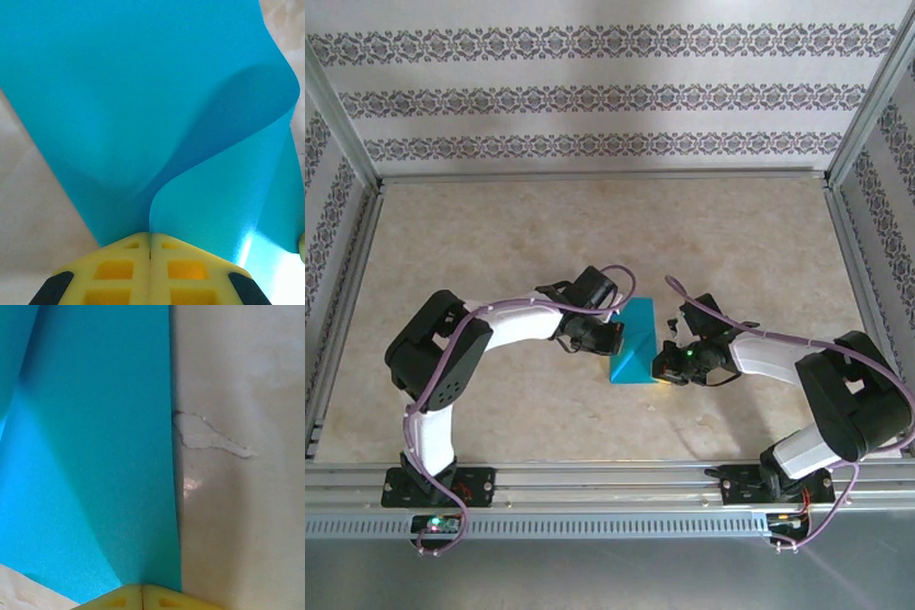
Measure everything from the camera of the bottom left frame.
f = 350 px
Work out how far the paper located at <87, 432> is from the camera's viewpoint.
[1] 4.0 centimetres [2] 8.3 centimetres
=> 2
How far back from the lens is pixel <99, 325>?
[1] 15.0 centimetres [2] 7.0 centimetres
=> 2
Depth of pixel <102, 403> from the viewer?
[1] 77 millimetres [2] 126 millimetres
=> 1
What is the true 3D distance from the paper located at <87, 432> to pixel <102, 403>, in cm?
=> 0.9 centimetres
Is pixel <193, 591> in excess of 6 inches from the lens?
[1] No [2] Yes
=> 1
